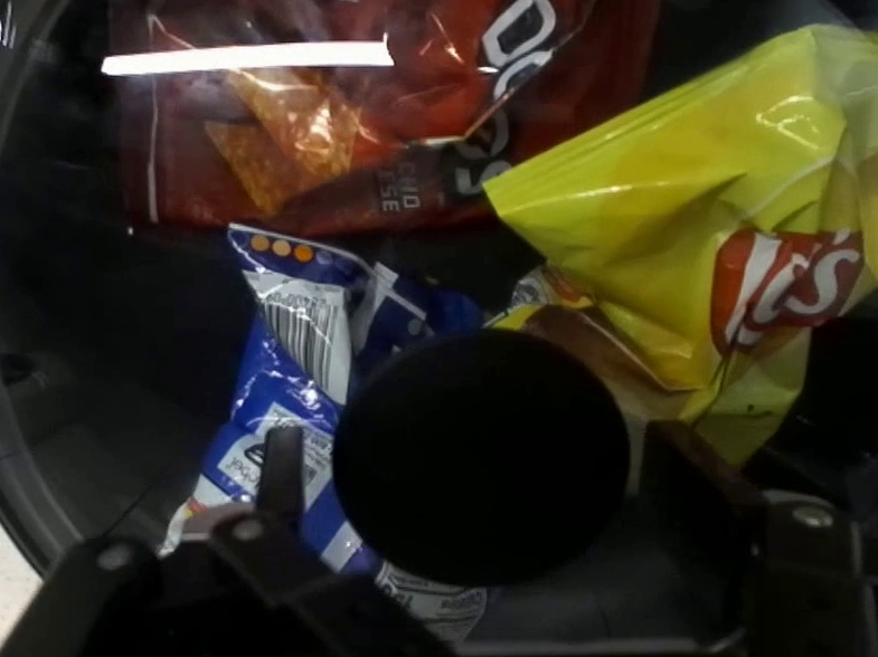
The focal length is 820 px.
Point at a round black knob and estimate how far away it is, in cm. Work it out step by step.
Position in the image: (480, 459)
Endpoints: (334, 486), (628, 433)
Span in pixels = sqrt((628 - 334)^2 + (486 - 433)^2) = 299 px
Real span: about 5.4 cm
Distance = focal length * real span / span in pixels = 820 * 5.4 / 299 = 14.8 cm
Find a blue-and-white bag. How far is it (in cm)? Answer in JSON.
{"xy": [301, 399], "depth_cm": 24.1}
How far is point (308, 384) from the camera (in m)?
0.240
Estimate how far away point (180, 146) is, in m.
0.227
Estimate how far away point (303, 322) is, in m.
0.234
